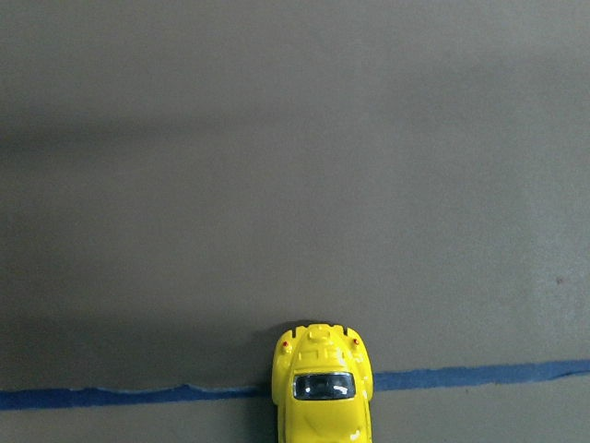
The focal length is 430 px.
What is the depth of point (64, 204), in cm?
21.6
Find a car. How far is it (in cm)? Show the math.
Pixel: (323, 376)
Edge pixels: (272, 383), (372, 383)
Apparent size = 372 - 272 = 100 px
Real size ~ 4.6 cm
Depth = focal length * real size / apparent size = 430 * 4.6 / 100 = 19.8 cm
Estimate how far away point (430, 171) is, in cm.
21.8
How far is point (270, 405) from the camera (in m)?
0.21
